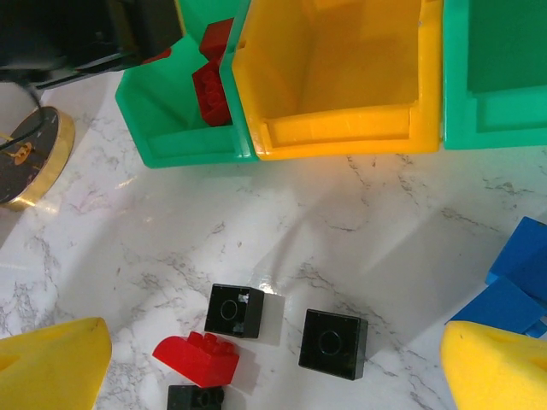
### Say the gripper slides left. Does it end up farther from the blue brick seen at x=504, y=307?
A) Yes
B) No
A

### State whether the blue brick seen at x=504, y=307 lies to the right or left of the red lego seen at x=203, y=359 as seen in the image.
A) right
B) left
A

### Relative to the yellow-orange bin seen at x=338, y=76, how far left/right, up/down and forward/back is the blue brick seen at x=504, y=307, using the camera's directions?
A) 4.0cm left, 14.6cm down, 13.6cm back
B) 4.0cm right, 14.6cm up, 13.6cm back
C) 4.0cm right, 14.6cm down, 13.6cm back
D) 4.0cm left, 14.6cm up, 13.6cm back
C

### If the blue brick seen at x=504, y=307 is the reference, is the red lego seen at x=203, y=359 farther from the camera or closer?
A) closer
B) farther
B

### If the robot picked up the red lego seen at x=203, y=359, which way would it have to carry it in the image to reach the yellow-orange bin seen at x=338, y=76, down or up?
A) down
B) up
B

